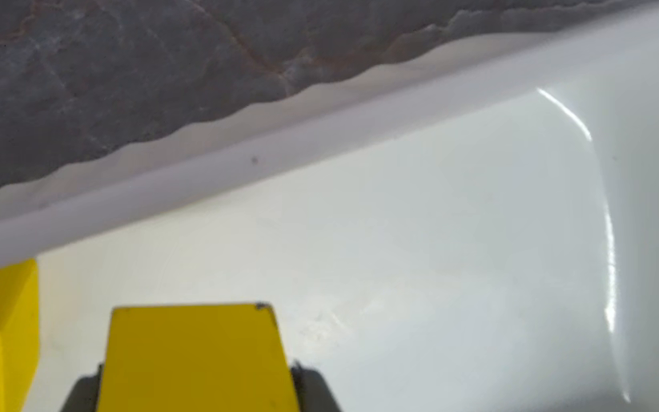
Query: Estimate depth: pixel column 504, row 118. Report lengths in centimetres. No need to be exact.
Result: Roughly 15 cm.
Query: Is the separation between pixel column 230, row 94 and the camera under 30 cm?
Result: Yes
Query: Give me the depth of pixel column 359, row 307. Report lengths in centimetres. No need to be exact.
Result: Close to 16 cm.
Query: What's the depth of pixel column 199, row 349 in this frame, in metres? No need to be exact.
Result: Estimated at 0.09 m.
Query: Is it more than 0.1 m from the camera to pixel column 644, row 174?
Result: Yes
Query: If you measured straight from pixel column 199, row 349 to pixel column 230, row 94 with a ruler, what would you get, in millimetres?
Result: Looks like 69 mm.
